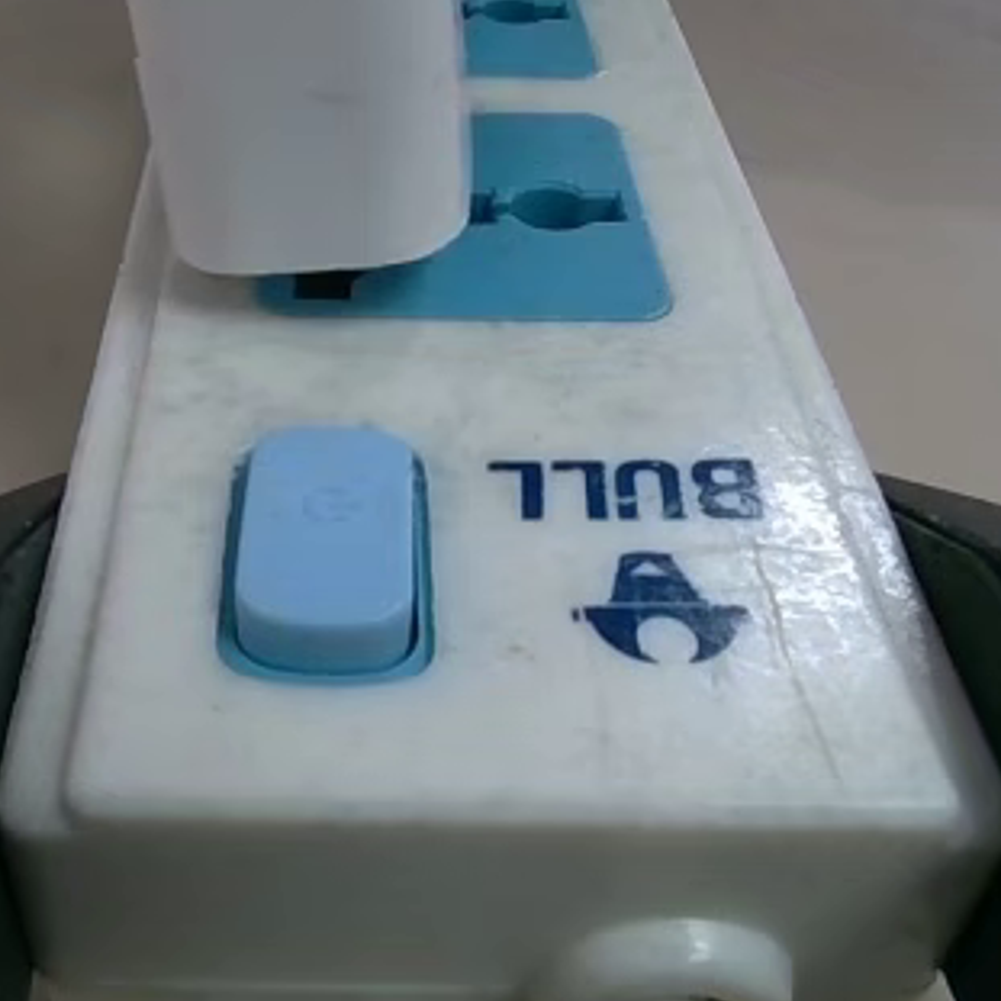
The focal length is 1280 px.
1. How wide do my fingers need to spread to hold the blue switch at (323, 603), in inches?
0.5 inches
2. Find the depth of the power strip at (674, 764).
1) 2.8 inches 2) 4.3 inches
1
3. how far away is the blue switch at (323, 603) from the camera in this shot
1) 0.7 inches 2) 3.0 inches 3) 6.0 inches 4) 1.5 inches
2
